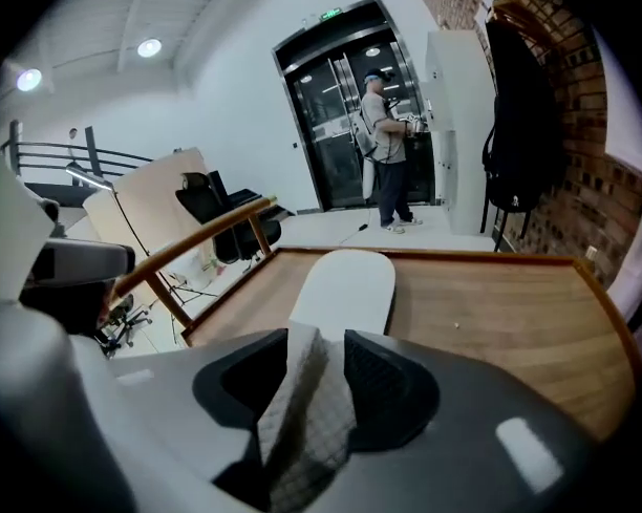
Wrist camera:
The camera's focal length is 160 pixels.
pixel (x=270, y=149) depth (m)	2.53
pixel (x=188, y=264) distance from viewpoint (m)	1.70
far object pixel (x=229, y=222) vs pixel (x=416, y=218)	pixel (x=416, y=218)
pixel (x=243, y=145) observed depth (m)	2.59
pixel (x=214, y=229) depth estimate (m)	0.26
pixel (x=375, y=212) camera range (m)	2.28
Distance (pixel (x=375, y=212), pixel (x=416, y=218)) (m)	0.72
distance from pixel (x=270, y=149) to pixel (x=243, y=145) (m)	0.66
